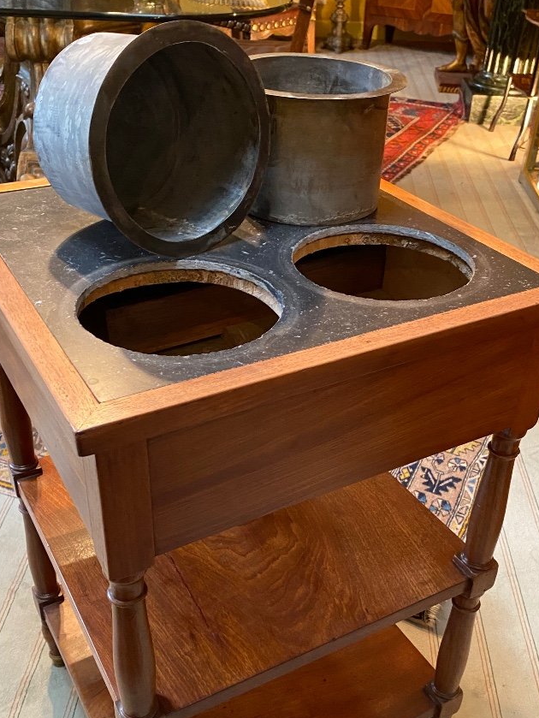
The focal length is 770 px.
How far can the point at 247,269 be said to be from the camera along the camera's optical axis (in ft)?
2.95

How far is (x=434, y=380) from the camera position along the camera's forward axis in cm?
84

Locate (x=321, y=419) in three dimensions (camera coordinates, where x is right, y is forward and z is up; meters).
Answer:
(0.05, 0.78, -0.06)

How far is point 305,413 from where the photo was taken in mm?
766

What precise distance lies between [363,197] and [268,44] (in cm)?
238

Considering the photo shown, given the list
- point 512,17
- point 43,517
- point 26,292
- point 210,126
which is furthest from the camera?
point 512,17

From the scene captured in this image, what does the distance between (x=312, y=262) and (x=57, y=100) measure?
394mm

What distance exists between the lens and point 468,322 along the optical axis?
790 mm

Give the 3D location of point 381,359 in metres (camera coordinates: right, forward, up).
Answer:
(0.11, 0.75, 0.00)

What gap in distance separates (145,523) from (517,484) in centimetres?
135

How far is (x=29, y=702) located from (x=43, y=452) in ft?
2.35

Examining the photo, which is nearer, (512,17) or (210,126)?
(210,126)

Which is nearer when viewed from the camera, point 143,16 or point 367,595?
point 367,595

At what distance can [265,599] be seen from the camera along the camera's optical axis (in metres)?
1.05

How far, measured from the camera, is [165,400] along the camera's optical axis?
65 centimetres

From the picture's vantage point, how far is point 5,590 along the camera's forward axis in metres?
1.52

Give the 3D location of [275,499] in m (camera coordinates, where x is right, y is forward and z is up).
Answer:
(0.01, 0.81, -0.15)

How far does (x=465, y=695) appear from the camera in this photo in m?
1.35

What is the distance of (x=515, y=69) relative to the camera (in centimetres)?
437

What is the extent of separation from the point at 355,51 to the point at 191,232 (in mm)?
5424

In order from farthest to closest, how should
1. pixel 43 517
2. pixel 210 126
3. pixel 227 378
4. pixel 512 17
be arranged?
pixel 512 17 > pixel 43 517 > pixel 210 126 > pixel 227 378

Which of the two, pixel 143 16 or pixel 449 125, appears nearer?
pixel 143 16

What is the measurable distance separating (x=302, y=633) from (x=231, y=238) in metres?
0.51
